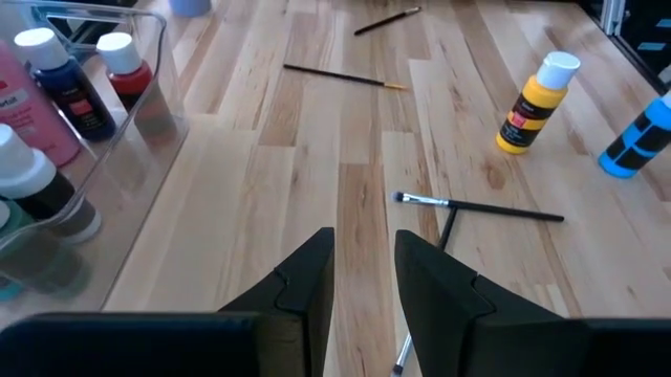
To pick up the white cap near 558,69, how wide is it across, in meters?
0.025 m
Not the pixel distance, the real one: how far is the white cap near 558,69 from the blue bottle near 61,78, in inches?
16.3 in
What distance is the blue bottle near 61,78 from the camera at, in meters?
0.279 m
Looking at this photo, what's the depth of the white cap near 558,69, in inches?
11.0 in
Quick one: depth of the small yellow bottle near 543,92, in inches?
11.7 in
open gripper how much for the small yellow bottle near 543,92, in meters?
0.032 m
